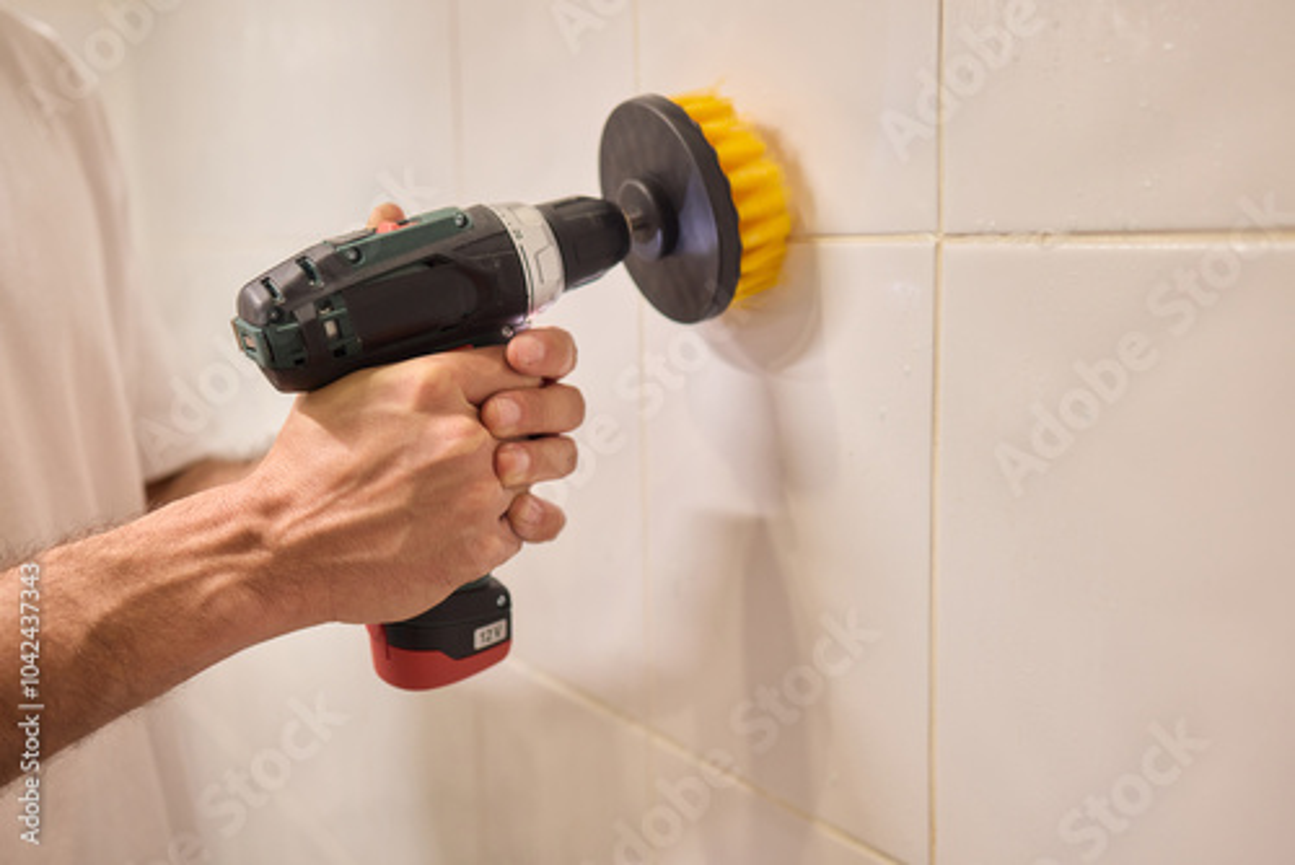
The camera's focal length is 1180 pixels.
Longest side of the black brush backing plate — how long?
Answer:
In the real world, the longest dimension of the black brush backing plate is about 4.0 inches.
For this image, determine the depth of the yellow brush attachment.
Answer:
The camera sees the yellow brush attachment at a depth of 20.1 inches.
